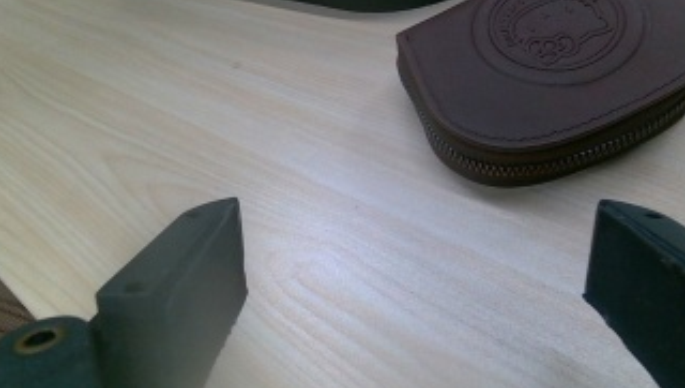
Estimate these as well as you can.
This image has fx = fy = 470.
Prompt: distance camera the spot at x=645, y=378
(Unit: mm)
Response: Approx. 122 mm

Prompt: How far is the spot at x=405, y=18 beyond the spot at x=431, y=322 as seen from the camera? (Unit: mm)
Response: Approx. 91 mm

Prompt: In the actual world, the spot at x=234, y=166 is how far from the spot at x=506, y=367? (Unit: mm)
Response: Approx. 142 mm

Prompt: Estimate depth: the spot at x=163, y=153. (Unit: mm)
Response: Approx. 235 mm

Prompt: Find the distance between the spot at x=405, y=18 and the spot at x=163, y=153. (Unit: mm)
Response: Approx. 140 mm

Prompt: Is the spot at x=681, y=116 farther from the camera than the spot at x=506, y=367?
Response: Yes

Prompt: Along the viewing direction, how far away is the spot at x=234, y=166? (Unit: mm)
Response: Approx. 215 mm

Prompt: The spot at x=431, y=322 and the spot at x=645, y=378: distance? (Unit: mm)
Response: Approx. 61 mm

